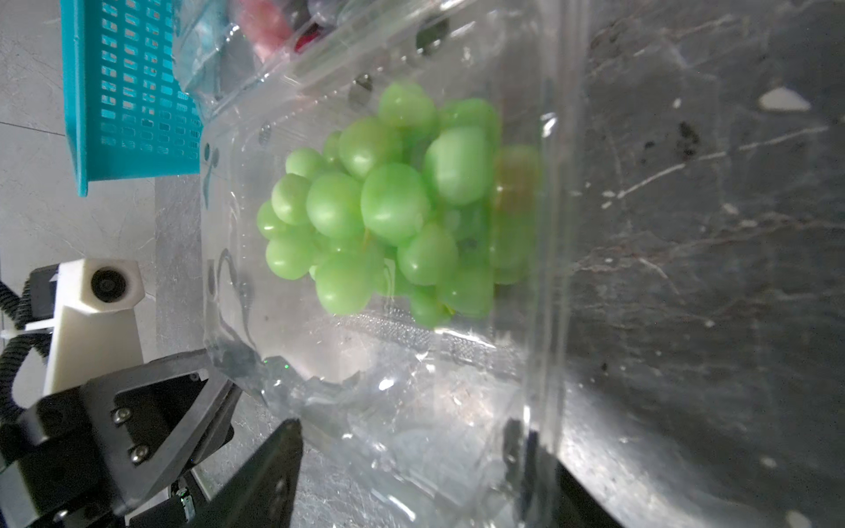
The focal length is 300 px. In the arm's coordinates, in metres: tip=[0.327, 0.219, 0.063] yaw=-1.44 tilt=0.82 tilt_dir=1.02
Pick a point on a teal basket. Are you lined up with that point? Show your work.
Teal basket: pixel (133, 125)
Going straight down, the gripper lands at: (466, 394)
Gap right in the picture ~ -0.301 m
Gap up in the picture ~ 0.170 m
Picture right, in the arm's axes = (cos(yaw), sin(yaw)) = (cos(-1.44), sin(-1.44)) = (0.130, -0.991)
Picture up, in the arm's axes = (-sin(yaw), cos(yaw)) = (0.991, 0.130)
Move = gap right * picture right + gap up * picture up = -0.301 * (0.130, -0.991) + 0.170 * (0.991, 0.130) = (0.129, 0.320) m
New position = tip + move = (0.327, 0.219) + (0.129, 0.320) = (0.456, 0.539) m
Distance to move = sqrt(0.129**2 + 0.320**2) = 0.345 m
Lined up (within 0.02 m)? 0.345 >= 0.02, so no
